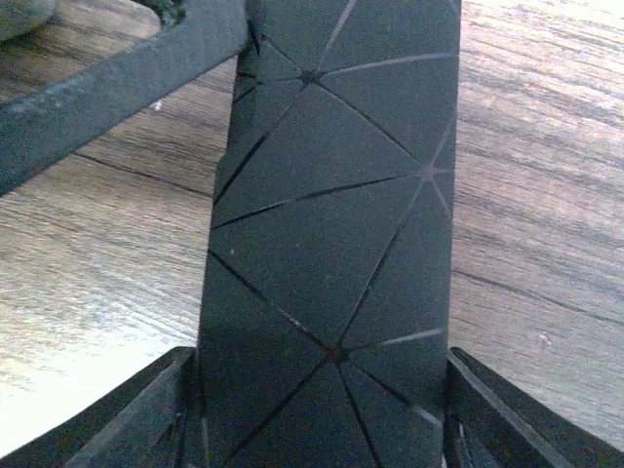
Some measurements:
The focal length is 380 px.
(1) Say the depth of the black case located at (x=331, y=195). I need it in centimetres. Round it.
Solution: 8 centimetres or so.
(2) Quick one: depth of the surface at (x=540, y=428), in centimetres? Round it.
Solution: I'd say 6 centimetres.
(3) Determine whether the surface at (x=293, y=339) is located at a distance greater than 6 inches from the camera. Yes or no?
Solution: no
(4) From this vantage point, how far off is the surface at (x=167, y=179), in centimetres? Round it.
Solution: It's 11 centimetres away.
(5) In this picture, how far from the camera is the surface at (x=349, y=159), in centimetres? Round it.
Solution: Close to 8 centimetres.
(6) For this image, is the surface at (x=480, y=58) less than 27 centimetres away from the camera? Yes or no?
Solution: yes
